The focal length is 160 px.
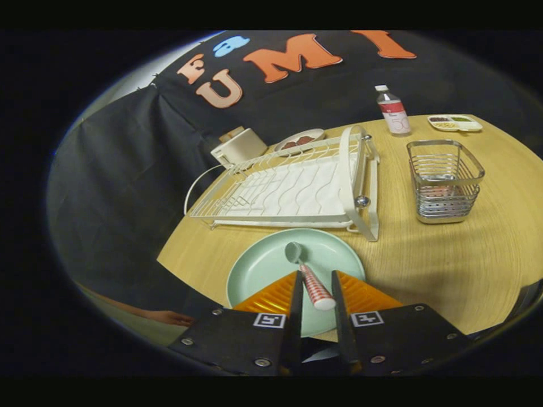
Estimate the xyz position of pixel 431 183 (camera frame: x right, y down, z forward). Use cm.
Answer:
(18.0, -3.4, 11.3)

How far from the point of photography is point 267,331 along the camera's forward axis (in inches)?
2.23

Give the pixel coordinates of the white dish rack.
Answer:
[292, 189]

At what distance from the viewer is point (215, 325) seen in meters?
0.06

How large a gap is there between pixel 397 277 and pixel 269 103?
803mm

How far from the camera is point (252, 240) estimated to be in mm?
321

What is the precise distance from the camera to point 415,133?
0.28 m

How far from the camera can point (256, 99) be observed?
672mm

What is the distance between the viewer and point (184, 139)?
82.1 centimetres

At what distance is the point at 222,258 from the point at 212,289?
3.02 inches

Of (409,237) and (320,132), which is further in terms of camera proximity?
(320,132)

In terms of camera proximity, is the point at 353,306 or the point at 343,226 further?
the point at 343,226

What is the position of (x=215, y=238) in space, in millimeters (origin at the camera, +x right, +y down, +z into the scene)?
(-158, 91, 419)

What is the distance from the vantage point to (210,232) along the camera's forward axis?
46.7 centimetres

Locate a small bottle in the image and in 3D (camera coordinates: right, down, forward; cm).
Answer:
(393, 111), at (29.7, -26.6, 27.5)

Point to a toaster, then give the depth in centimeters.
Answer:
(238, 146), 60.1 centimeters

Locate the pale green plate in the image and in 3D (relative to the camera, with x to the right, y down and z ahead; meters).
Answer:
(267, 265), at (-0.009, 0.102, 0.246)

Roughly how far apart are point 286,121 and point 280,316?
0.77m

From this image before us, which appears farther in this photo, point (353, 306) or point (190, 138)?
point (190, 138)

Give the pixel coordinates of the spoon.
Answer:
[309,277]

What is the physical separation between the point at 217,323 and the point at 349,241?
0.21 meters

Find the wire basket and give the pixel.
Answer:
(444, 181)

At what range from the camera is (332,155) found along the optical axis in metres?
0.37
